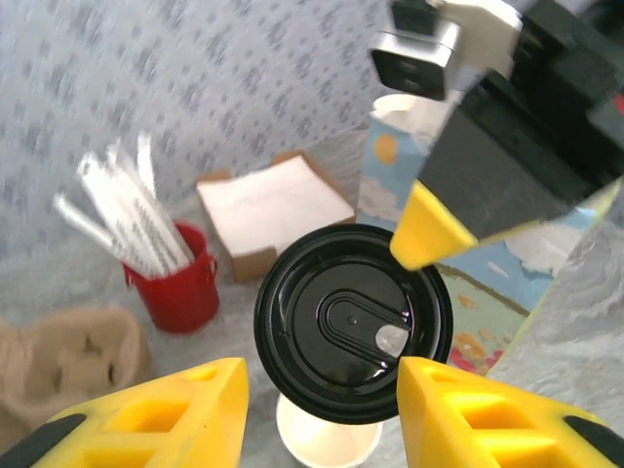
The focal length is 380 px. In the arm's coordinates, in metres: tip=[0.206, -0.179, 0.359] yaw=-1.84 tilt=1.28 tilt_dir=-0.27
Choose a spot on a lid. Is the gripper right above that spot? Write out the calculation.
Lid: at (341, 311)
Going straight down, the gripper lands: below the picture
Offset right in the picture ≈ 0.009 m
Offset up in the picture ≈ 0.067 m
Picture right, in the arm's axes = (cos(yaw), sin(yaw)) = (cos(-1.84), sin(-1.84)) = (-0.266, -0.964)
Picture up, in the arm's axes = (-sin(yaw), cos(yaw)) = (0.964, -0.266)
Move = offset right × picture right + offset up × picture up = 0.009 × (-0.266, -0.964) + 0.067 × (0.964, -0.266) = (0.062, -0.026) m
Goal = tip + move = (0.206, -0.179) + (0.062, -0.026) = (0.268, -0.205) m
Distance to move = √(0.062² + (-0.026)²) = 0.067 m
Lined up (within 0.02 m)? 0.067 ≥ 0.02, so no
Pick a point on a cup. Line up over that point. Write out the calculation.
Cup: at (322, 444)
Going straight down, the gripper lands: below the picture
Offset right in the picture ≈ 0.000 m
Offset up in the picture ≈ 0.069 m
Picture right, in the arm's axes = (cos(yaw), sin(yaw)) = (cos(-1.84), sin(-1.84)) = (-0.266, -0.964)
Picture up, in the arm's axes = (-sin(yaw), cos(yaw)) = (0.964, -0.266)
Move = offset right × picture right + offset up × picture up = 0.000 × (-0.266, -0.964) + 0.069 × (0.964, -0.266) = (0.067, -0.018) m
Goal = tip + move = (0.206, -0.179) + (0.067, -0.018) = (0.273, -0.197) m
Distance to move = √(0.067² + (-0.018)²) = 0.069 m
Lined up before the move (within 0.02 m)? 0.069 ≥ 0.02, so no
